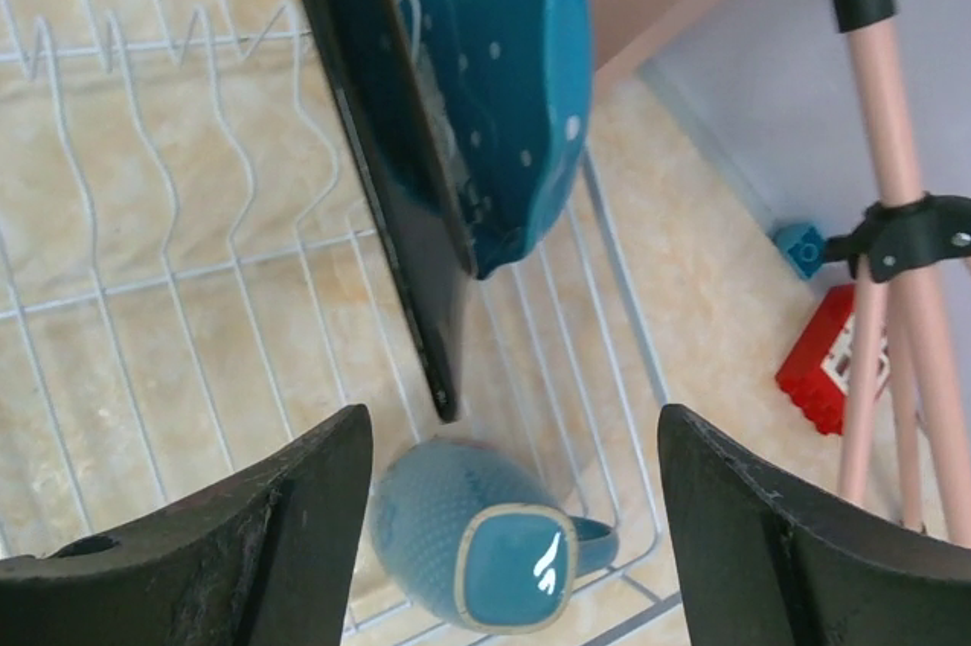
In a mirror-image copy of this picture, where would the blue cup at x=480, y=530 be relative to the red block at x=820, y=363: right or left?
Right.
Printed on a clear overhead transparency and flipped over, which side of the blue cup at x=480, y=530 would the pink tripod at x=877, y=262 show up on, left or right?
Left.
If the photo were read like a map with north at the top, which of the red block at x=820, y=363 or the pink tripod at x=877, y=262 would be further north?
The pink tripod.
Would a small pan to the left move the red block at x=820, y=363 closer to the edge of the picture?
Yes.
